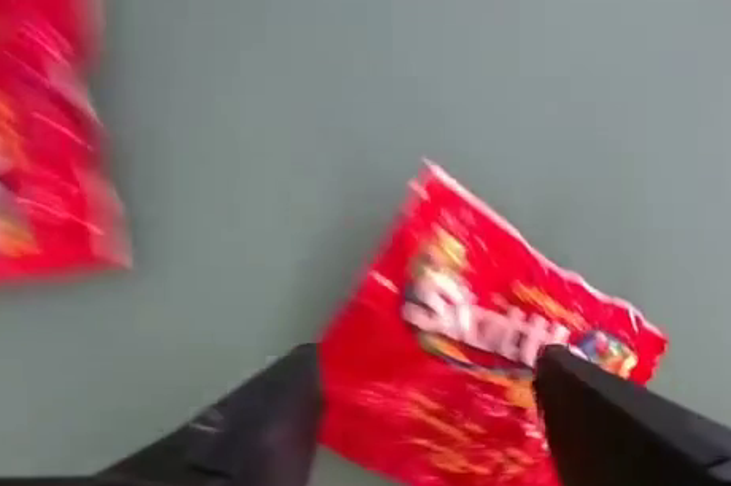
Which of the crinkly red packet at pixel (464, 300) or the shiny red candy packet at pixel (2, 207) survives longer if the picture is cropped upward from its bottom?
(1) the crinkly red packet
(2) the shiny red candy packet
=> 2
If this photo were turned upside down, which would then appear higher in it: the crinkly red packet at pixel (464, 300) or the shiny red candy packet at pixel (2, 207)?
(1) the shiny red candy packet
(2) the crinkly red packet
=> 2
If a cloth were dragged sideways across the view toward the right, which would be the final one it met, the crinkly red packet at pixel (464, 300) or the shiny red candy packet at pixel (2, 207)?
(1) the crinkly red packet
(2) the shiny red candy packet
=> 1
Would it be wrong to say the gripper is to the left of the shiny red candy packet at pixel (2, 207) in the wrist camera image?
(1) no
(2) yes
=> 2
